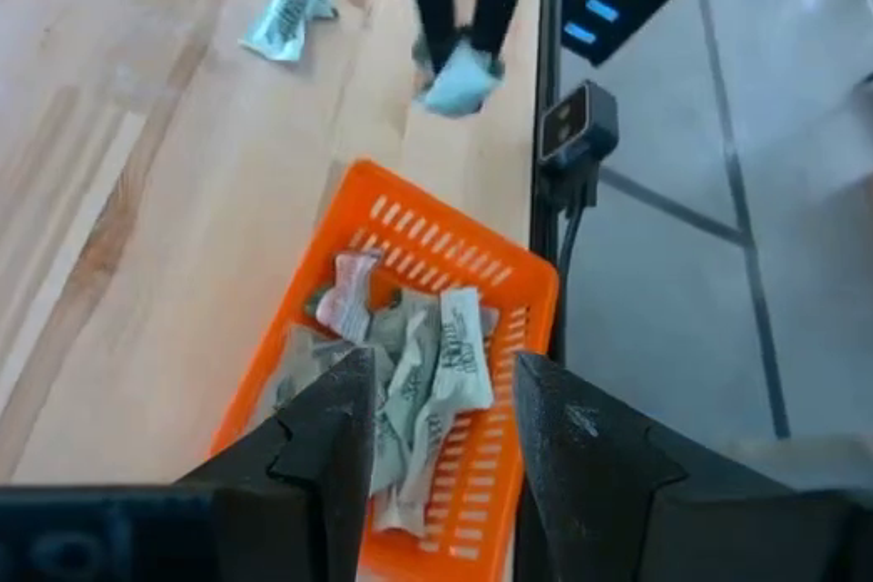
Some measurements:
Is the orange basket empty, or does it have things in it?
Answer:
It has things in it
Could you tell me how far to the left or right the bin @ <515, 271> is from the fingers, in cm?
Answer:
right: 4.3 centimetres
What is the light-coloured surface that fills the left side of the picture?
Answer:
It is a wooden tabletop.
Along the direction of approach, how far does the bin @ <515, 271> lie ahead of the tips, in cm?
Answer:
14.6 centimetres
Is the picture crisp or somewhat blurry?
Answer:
Somewhat blurry
